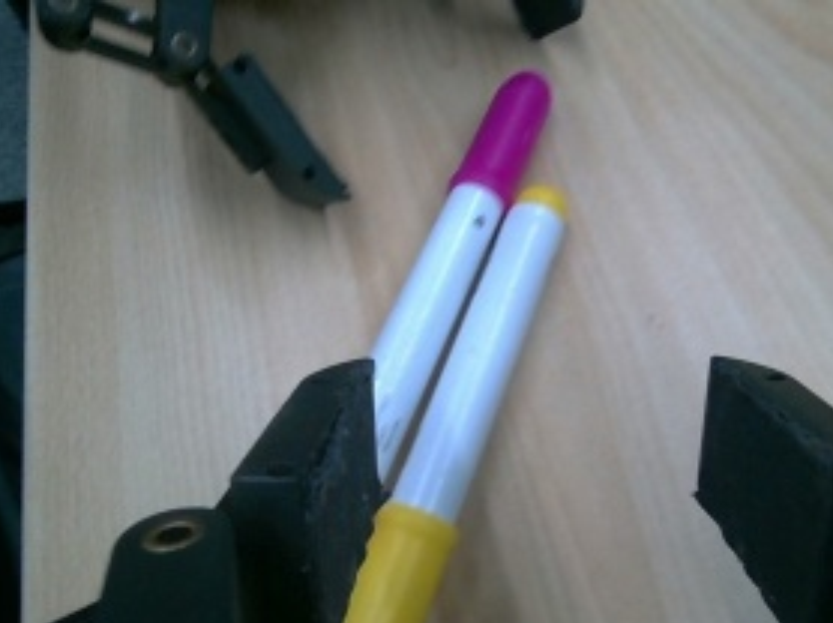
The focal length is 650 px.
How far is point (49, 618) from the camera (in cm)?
13.3
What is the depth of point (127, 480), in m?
0.146
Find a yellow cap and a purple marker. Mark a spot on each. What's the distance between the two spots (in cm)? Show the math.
Yellow cap: pixel (543, 196), depth ≈ 16.3 cm
Purple marker: pixel (412, 339), depth ≈ 14.5 cm
Difference in the image plane ≈ 4.8 cm
Depth difference = 16.3 − 14.5 = 1.8 cm
Total distance = √(difference in the image plane² + depth difference²) = √(4.8² + 1.8²) = 5.1 cm
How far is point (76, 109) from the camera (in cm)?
19.3
